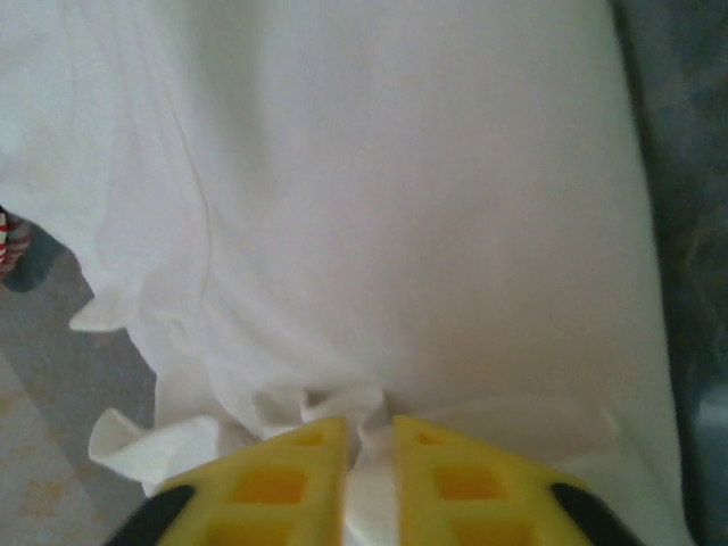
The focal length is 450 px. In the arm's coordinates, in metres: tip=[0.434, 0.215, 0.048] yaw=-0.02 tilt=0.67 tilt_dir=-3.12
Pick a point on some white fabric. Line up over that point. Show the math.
White fabric: at (320, 196)
Where the gripper would land: (411, 395)
Offset right in the image ~ -0.030 m
Offset up in the image ~ 0.041 m
Image right, in the arm's axes = (cos(yaw), sin(yaw)) = (cos(-0.02), sin(-0.02)) = (1.000, -0.020)
Image up, in the arm's axes = (-sin(yaw), cos(yaw)) = (0.020, 1.000)
Move = offset right * image right + offset up * image up = -0.030 * (1.000, -0.020) + 0.041 * (0.020, 1.000) = (-0.029, 0.042) m
New position = tip + move = (0.434, 0.215) + (-0.029, 0.042) = (0.405, 0.257) m
Length of the move = sqrt((-0.029)**2 + 0.042**2) = 0.051 m
Already lined up (within 0.02 m)? 0.051 >= 0.02, so no
